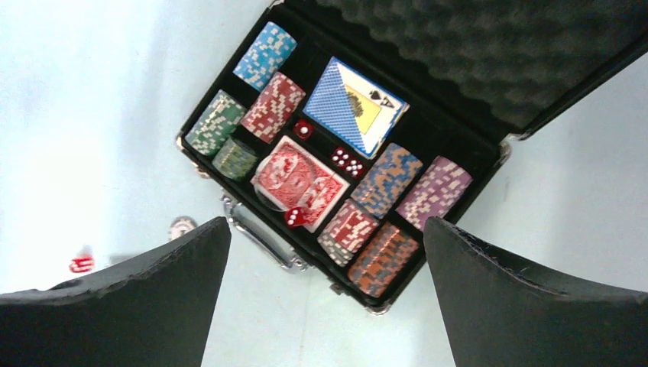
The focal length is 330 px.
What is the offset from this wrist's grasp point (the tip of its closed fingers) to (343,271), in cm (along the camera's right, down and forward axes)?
(1.7, 6.8, 17.4)

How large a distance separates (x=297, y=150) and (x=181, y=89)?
0.615ft

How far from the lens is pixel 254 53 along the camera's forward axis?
1.143ft

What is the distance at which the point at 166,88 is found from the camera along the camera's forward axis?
423mm

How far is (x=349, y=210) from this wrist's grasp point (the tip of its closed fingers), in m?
0.171

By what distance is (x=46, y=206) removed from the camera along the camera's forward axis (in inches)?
17.64

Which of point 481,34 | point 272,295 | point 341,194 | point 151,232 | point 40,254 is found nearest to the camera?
point 481,34

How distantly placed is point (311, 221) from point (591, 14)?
268 millimetres

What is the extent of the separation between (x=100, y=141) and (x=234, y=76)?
0.722 feet

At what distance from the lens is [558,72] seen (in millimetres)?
227

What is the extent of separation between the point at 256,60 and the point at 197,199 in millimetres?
181

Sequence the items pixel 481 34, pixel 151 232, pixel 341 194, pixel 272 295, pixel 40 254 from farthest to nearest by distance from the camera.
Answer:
pixel 40 254
pixel 151 232
pixel 272 295
pixel 341 194
pixel 481 34

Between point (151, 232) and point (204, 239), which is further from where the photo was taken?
point (151, 232)

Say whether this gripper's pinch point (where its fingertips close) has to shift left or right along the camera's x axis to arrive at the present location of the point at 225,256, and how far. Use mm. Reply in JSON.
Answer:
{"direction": "left", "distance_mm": 44}

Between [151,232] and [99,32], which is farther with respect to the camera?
[99,32]

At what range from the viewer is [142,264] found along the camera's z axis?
0.092m

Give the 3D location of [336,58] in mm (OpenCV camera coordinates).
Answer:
(10, -127, 333)

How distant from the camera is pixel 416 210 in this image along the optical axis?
0.998 feet

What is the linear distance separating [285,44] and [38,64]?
38.9 cm

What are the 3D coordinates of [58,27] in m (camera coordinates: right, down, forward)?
(-0.384, -0.223, 0.466)

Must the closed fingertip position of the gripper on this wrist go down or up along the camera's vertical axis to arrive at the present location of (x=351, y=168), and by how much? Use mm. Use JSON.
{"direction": "up", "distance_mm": 34}

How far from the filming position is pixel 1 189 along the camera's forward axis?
1.526ft

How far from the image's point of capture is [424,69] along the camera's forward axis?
1.033 feet

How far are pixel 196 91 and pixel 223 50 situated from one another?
2.45 inches

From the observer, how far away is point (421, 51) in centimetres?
30.3

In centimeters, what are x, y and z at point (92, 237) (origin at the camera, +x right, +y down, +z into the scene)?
(-30.9, 7.1, 43.0)
